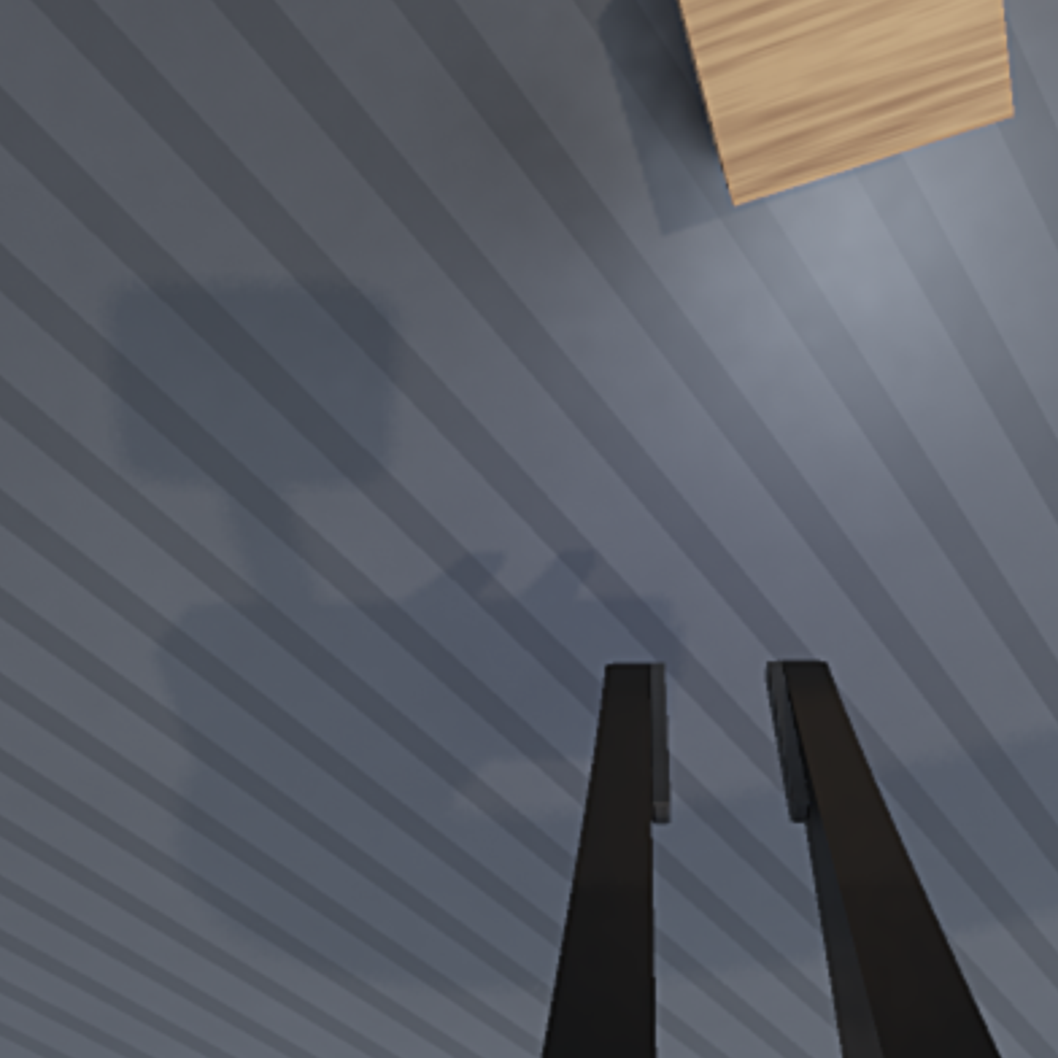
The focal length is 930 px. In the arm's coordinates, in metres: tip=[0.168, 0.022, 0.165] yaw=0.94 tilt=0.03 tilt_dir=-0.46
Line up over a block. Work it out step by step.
Block: at (846, 12)
Going straight down, the gripper lands at: (682, 374)
Gap right in the picture ≈ 0.026 m
Gap up in the picture ≈ 0.082 m
Picture right, in the arm's axes = (cos(yaw), sin(yaw)) = (cos(0.94), sin(0.94)) = (0.590, 0.808)
Picture up, in the arm's axes = (-sin(yaw), cos(yaw)) = (-0.808, 0.590)
Move = gap right × picture right + gap up × picture up = 0.026 × (0.590, 0.808) + 0.082 × (-0.808, 0.590) = (-0.051, 0.069) m
New position = tip + move = (0.168, 0.022) + (-0.051, 0.069) = (0.117, 0.091) m
Distance to move = √((-0.051)² + 0.069²) = 0.086 m
Lined up to begin with (within 0.02 m)? 0.086 ≥ 0.02, so no
